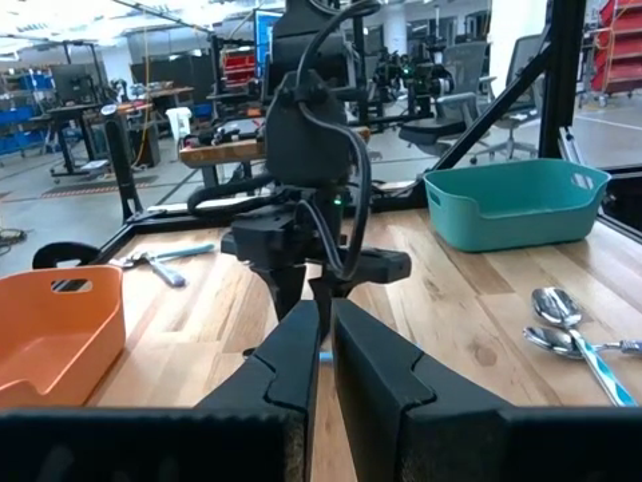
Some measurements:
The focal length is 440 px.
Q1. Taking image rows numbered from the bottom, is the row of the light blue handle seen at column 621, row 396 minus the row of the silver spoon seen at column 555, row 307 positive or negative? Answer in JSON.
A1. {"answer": "negative"}

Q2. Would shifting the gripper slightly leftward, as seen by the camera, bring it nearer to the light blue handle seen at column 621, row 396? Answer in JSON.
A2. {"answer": "no"}

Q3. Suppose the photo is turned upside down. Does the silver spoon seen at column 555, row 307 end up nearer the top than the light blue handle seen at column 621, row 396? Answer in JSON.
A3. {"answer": "no"}

